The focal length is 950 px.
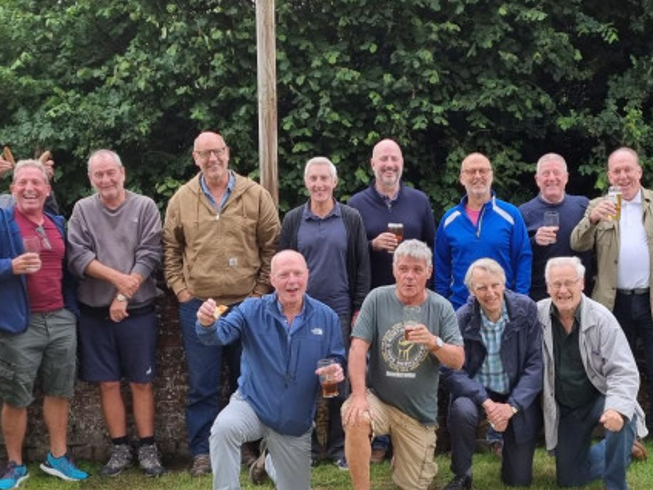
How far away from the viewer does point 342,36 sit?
878 centimetres

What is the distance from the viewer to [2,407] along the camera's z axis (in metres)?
6.23

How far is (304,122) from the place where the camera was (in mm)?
8611

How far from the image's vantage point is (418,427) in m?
5.40

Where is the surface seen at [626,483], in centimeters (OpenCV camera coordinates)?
(167, 133, 507)

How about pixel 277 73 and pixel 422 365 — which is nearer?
pixel 422 365

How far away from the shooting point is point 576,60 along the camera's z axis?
343 inches

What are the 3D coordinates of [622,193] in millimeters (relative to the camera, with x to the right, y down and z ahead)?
(1983, -348, 6201)

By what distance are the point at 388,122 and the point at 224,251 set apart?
2.91 metres

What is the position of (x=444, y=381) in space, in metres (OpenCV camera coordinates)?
(0.77, 0.88, 6.08)

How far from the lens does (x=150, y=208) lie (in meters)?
6.33

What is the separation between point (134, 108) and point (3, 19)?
6.25ft

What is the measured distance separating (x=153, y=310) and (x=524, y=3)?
4517mm

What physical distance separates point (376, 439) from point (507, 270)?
1.42 meters

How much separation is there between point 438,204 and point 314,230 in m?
2.98

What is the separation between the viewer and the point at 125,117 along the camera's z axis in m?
8.94

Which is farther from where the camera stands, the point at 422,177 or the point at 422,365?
the point at 422,177

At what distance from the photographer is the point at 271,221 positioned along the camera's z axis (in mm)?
6278

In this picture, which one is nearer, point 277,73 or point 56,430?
point 56,430

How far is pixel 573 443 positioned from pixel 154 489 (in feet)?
8.38

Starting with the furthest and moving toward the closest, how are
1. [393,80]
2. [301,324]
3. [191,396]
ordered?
[393,80], [191,396], [301,324]

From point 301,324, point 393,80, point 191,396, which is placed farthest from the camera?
point 393,80

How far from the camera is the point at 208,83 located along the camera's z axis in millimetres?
8636
